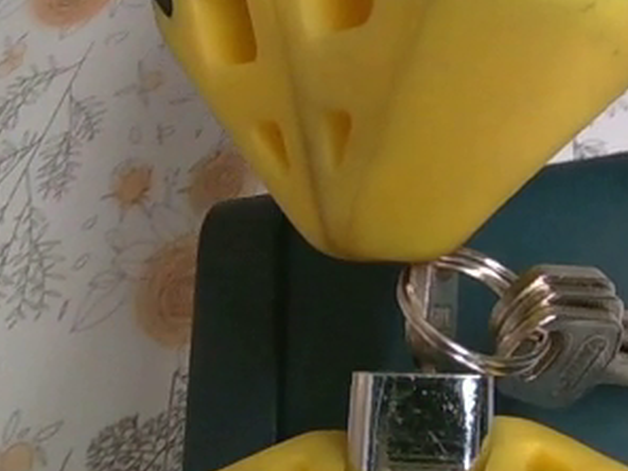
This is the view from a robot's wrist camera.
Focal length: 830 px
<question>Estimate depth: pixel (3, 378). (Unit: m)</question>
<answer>Somewhere near 0.305 m.</answer>
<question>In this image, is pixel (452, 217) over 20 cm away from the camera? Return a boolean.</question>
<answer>false</answer>
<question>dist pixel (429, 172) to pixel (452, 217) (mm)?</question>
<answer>9 mm</answer>
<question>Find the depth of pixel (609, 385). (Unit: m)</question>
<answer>Approximately 0.119 m.</answer>
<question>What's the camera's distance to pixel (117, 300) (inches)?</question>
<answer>12.0 in from the camera.</answer>
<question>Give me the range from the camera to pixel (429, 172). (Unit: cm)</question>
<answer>Looks like 7.7 cm.</answer>
